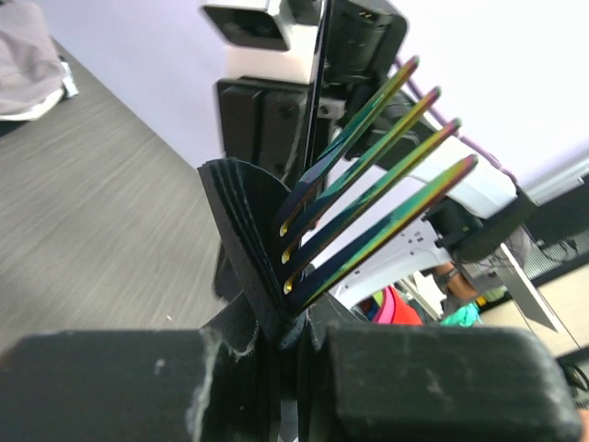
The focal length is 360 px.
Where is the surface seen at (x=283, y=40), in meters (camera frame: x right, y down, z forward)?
(-0.006, -0.101, 0.199)

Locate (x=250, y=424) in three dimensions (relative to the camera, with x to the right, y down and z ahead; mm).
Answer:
(-8, 35, 62)

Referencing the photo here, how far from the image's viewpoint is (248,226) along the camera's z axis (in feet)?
0.303

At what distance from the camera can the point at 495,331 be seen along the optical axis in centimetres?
3.4

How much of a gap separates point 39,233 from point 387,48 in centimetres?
43.6

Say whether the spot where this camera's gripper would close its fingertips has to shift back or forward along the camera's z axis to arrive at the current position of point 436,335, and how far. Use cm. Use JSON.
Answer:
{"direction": "back", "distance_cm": 11.6}

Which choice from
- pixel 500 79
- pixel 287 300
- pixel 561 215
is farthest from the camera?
pixel 561 215

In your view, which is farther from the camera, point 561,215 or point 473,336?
point 561,215

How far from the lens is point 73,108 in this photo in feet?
1.953

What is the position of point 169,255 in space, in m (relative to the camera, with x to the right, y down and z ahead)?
(-0.201, 0.052, 0.577)

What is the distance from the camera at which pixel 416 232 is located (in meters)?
0.524

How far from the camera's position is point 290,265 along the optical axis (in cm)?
9.6

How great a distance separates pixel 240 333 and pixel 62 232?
1.554ft

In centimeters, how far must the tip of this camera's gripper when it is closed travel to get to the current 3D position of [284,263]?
5.4

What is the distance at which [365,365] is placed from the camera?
0.032 m

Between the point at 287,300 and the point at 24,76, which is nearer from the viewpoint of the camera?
the point at 287,300

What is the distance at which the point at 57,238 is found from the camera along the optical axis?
1.459 ft

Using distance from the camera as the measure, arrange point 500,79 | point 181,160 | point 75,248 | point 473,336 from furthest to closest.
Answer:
point 181,160
point 500,79
point 75,248
point 473,336

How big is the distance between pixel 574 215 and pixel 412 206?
3.413 feet

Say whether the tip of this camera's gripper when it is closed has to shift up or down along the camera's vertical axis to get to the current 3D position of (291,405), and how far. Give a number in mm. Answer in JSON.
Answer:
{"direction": "down", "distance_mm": 29}

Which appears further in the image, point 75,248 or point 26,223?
point 75,248

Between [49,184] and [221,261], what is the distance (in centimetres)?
39.5

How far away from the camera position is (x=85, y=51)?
701 millimetres

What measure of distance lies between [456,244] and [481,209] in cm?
6.2

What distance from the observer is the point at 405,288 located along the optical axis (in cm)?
138.6

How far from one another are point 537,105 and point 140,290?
763mm

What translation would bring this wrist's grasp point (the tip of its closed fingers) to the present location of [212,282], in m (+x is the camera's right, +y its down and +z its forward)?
(-0.139, 0.083, 0.469)
